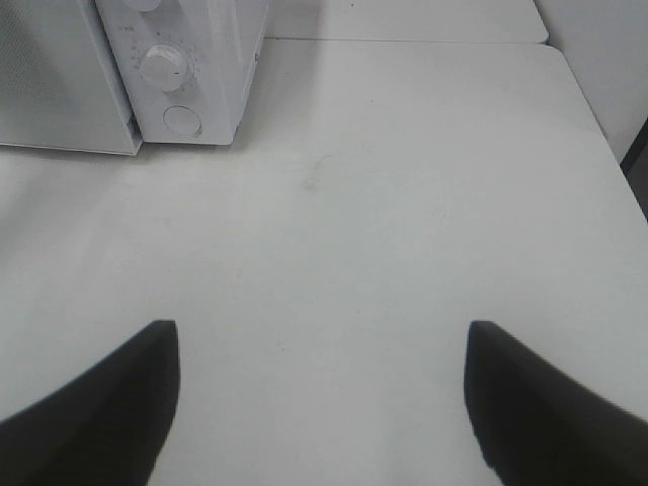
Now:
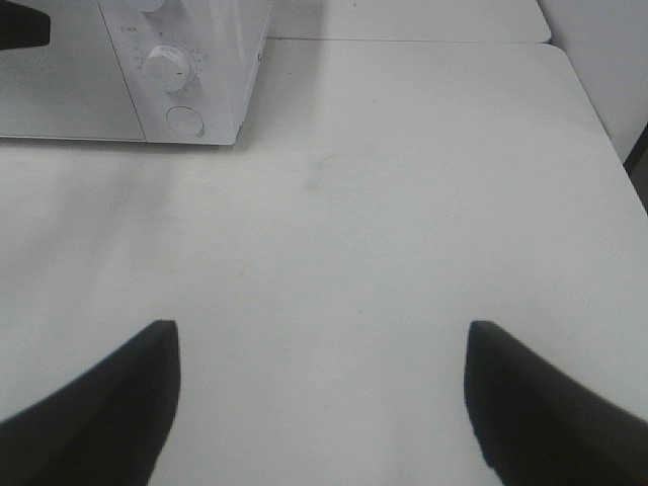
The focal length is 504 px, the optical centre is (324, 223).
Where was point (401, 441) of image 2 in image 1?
[399, 442]
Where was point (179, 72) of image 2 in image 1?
[176, 72]
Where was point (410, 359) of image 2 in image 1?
[408, 360]
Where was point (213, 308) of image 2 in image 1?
[210, 308]
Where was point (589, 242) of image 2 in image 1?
[587, 242]
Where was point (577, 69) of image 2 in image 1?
[574, 69]
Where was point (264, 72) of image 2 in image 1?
[262, 72]
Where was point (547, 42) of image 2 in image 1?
[544, 42]
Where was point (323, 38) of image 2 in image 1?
[320, 38]
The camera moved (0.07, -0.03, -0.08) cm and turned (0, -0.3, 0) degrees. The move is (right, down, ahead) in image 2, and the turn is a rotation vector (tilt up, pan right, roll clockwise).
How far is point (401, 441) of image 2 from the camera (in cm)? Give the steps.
Match in image 1: (399, 442)
Lens distortion: small
Corrected for the turn = (399, 442) rotated by (0, 0.3, 0) degrees = (402, 442)
Parallax in x = 402 - 401 = 1 px, too small to triangulate
Estimated depth ≈ 33.7 cm
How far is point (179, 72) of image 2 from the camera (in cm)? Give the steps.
Match in image 1: (176, 72)
Lens distortion: small
Corrected for the turn = (176, 72) rotated by (0, 0.3, 0) degrees = (179, 72)
Parallax in x = 179 - 179 = 0 px, too small to triangulate
Estimated depth ≈ 44.5 cm
